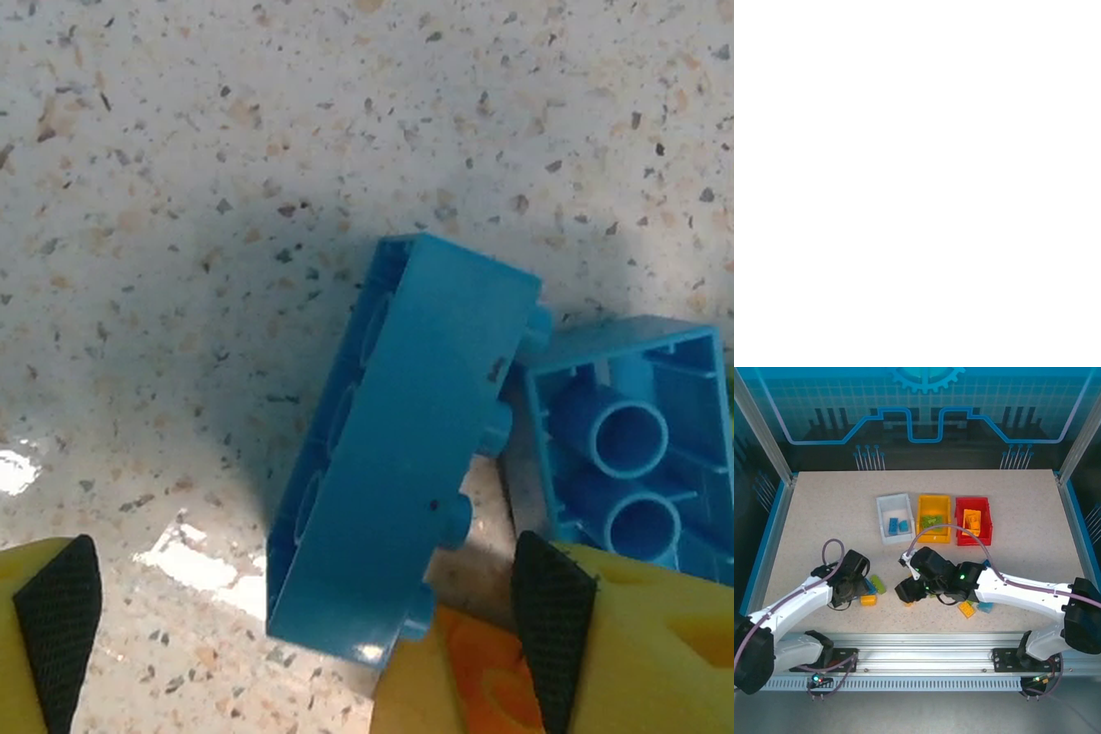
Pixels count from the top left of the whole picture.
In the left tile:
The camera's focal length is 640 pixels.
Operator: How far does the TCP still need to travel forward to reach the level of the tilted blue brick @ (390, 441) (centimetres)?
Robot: The approach-axis offset between the TCP and the tilted blue brick @ (390, 441) is 0.7 cm.
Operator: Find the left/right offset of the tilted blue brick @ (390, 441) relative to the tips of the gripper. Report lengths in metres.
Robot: Laterally, the tilted blue brick @ (390, 441) lies away from the gripper tips by 0.012 m to the right.
